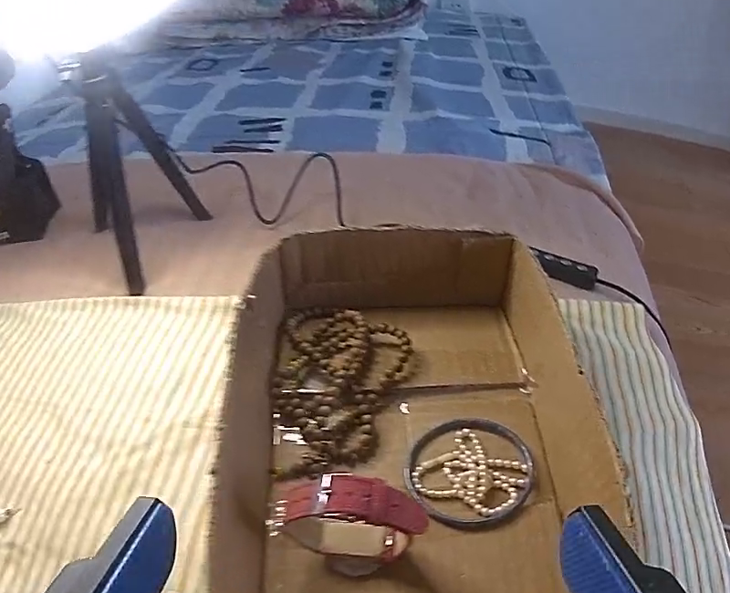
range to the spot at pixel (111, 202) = 417mm
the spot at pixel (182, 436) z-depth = 314mm
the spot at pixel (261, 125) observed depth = 721mm
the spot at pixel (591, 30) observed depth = 1417mm
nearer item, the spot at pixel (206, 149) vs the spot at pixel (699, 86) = the spot at pixel (206, 149)
